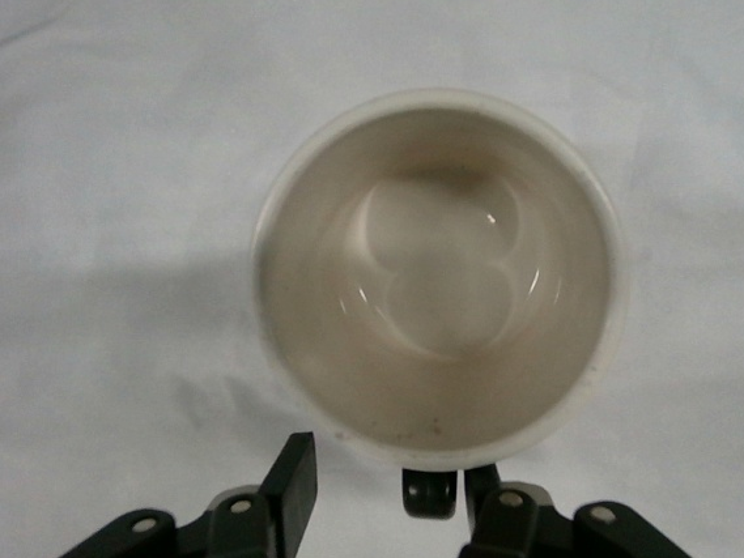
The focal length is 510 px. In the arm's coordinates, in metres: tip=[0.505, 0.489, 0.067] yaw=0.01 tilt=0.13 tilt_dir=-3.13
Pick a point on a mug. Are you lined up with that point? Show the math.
Mug: pixel (438, 277)
Spot straight below the gripper: (410, 401)
Gap right in the image ≈ 0.014 m
Gap up in the image ≈ 0.053 m
Image right, in the arm's axes = (cos(yaw), sin(yaw)) = (cos(0.01), sin(0.01)) = (1.000, 0.010)
Image up, in the arm's axes = (-sin(yaw), cos(yaw)) = (-0.010, 1.000)
Move = gap right × image right + gap up × image up = 0.014 × (1.000, 0.010) + 0.053 × (-0.010, 1.000) = (0.013, 0.053) m
Target = tip + move = (0.505, 0.489) + (0.013, 0.053) = (0.518, 0.542) m
Length of the move = √(0.013² + 0.053²) = 0.055 m
Lined up (within 0.02 m)? 0.055 ≥ 0.02, so no
